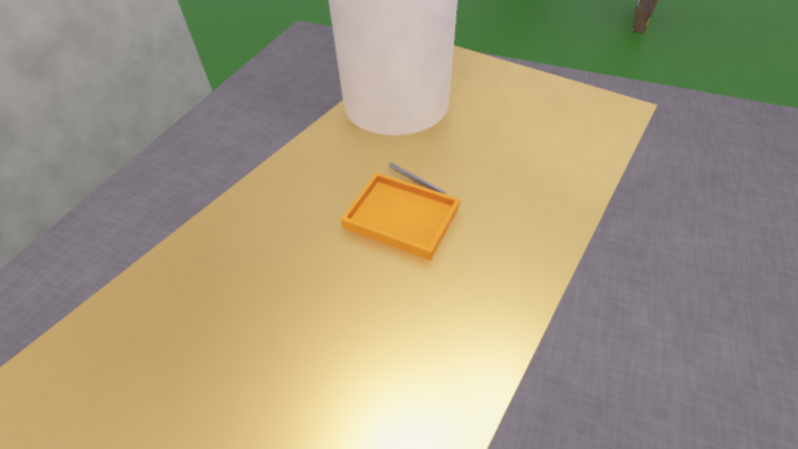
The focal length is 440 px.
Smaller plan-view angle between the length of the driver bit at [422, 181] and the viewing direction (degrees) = 49 deg
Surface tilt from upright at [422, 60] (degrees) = 1 deg
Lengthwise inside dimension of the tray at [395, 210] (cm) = 7 centimetres
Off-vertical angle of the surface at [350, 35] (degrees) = 1 deg
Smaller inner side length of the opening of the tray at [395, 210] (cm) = 6 centimetres
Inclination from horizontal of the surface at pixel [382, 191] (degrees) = 1 deg
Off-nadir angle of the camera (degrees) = 41 deg
